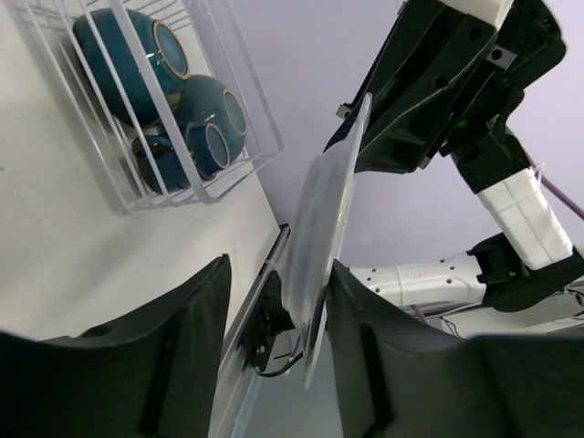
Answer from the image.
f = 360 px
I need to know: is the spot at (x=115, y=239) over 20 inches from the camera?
No
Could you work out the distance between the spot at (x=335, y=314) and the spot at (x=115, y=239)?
12 inches
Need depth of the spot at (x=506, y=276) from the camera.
19 inches
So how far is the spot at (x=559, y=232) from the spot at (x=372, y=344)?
18 inches
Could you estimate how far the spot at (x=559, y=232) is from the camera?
16 inches
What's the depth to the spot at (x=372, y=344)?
3 inches
